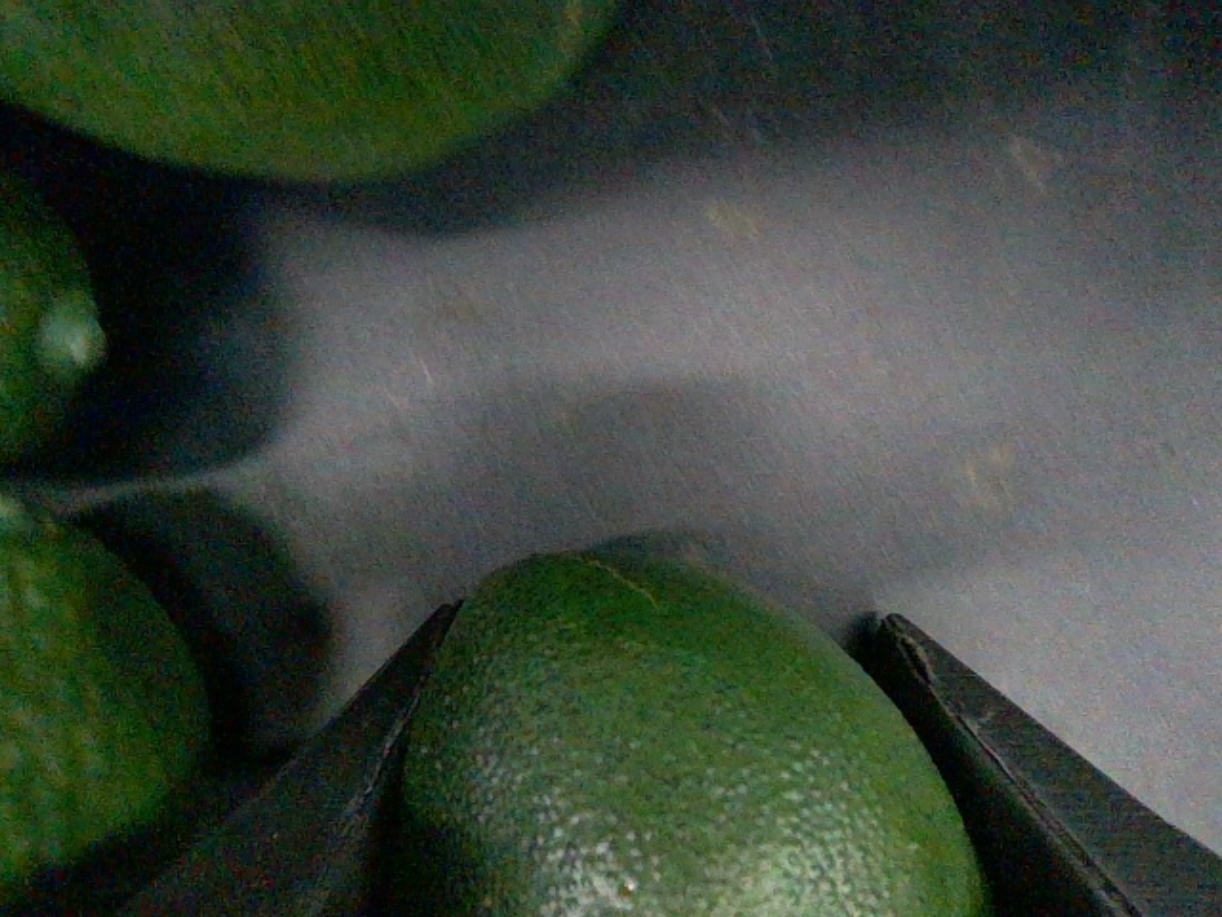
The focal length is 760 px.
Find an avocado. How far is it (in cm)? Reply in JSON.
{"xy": [642, 740], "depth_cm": 6.2}
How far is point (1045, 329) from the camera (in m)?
0.103
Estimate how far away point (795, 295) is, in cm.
10.2
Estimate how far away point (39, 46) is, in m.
0.060
